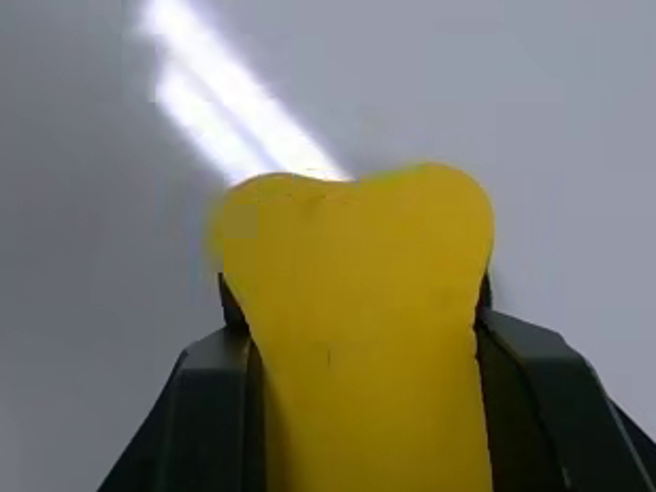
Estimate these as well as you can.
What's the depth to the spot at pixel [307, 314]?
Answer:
Somewhere near 9.3 cm.
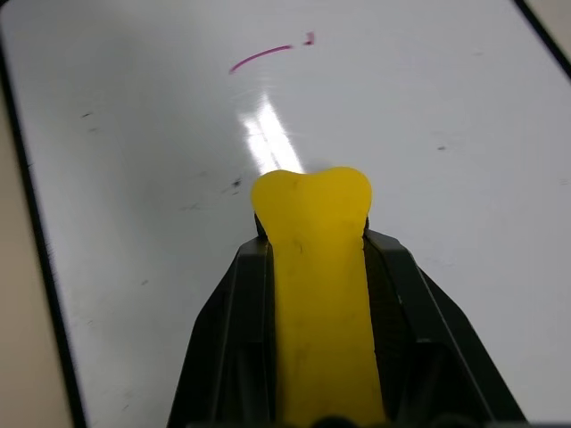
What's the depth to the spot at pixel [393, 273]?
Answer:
Somewhere near 7.4 cm.
